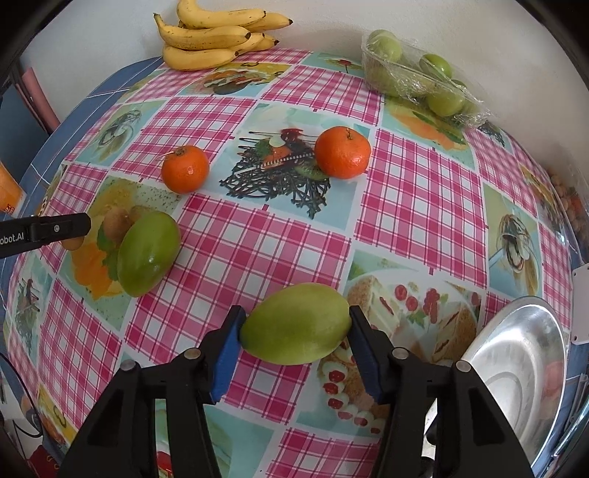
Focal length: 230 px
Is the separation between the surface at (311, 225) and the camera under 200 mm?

yes

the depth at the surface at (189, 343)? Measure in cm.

12.0 cm

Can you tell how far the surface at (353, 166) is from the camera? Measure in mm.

139 mm

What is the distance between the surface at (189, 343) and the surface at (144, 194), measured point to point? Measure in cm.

12.9 cm

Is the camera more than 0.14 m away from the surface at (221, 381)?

no

